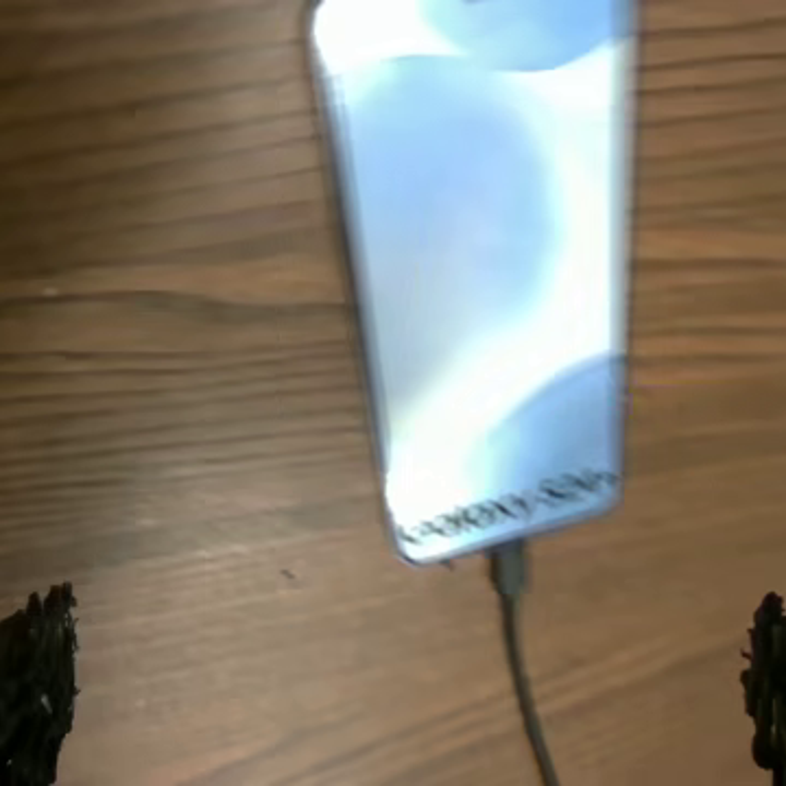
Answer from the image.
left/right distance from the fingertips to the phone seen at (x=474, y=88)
The arm's lateral step to align the jaws with the phone seen at (x=474, y=88) is 1.4cm right.
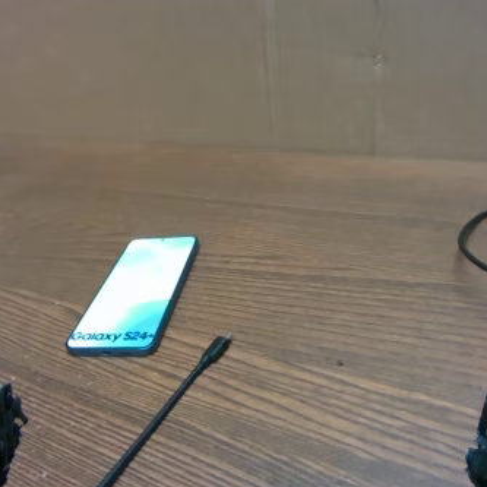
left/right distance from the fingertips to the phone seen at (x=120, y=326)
The arm's lateral step to align the jaws with the phone seen at (x=120, y=326) is 10.6cm left.
